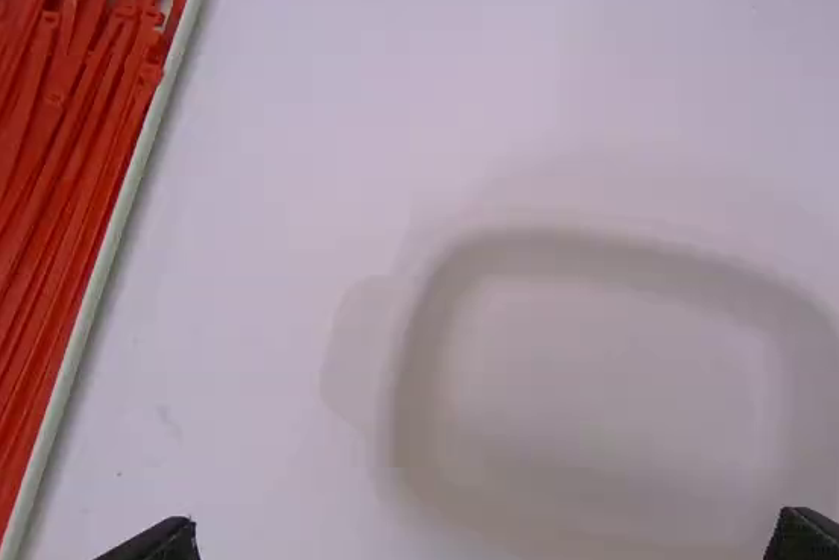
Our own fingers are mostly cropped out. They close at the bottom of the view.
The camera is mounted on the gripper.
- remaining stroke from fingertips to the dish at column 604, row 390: 0.163 m
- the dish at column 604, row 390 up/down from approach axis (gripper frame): down: 0.072 m
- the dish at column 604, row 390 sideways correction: right: 0.054 m
